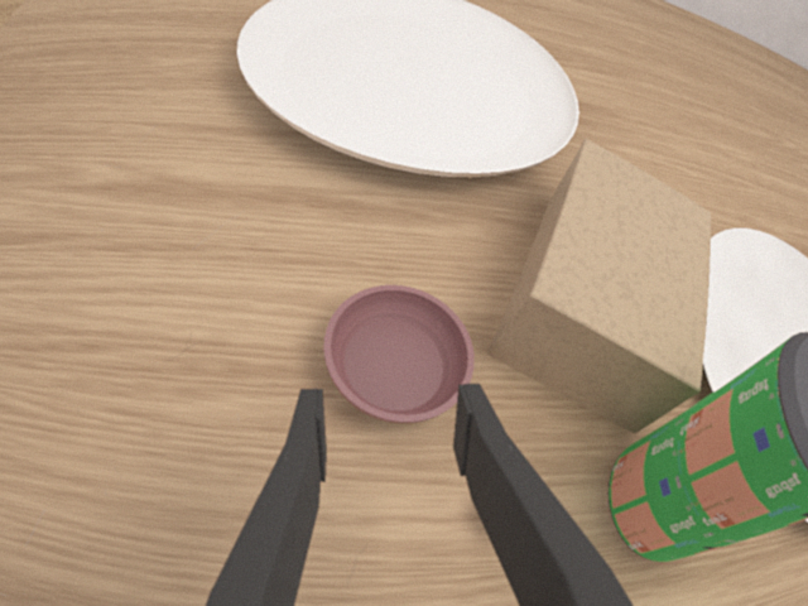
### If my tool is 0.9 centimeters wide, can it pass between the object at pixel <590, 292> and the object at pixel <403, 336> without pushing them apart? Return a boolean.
true

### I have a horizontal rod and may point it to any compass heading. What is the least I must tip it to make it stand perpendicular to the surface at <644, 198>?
90 deg

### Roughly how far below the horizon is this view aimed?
55 deg

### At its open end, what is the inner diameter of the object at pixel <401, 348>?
6.3 centimeters

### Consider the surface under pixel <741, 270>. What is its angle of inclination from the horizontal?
17 deg

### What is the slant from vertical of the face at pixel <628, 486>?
0 deg

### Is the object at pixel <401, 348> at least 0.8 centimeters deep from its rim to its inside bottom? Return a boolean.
true

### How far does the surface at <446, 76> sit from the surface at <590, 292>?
23.8 centimeters

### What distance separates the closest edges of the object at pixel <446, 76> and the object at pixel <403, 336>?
7.7 centimeters

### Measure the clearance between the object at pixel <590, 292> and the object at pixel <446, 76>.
1.5 centimeters

